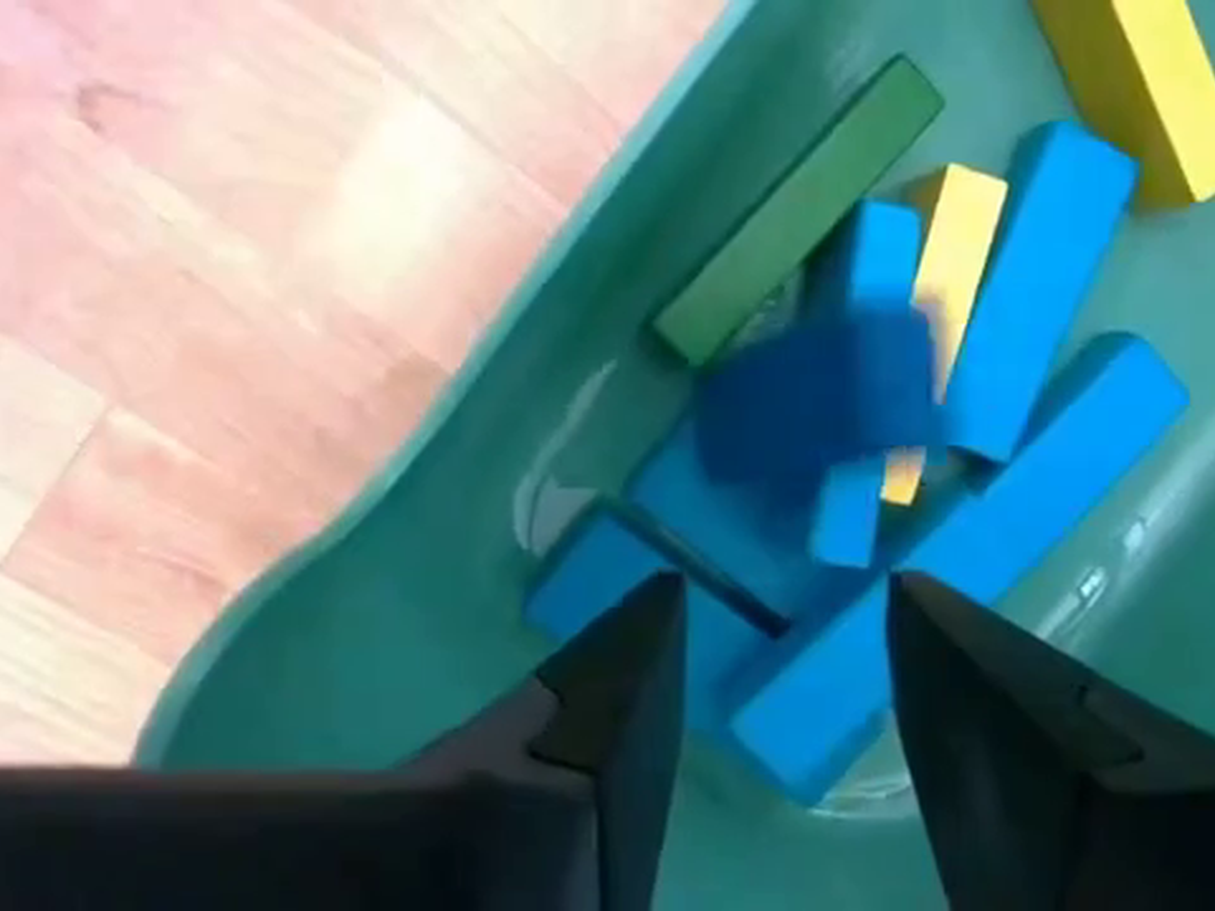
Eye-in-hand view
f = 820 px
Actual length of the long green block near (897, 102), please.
around 78 mm

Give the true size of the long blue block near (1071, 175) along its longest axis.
around 75 mm

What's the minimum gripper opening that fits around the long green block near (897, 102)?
around 14 mm

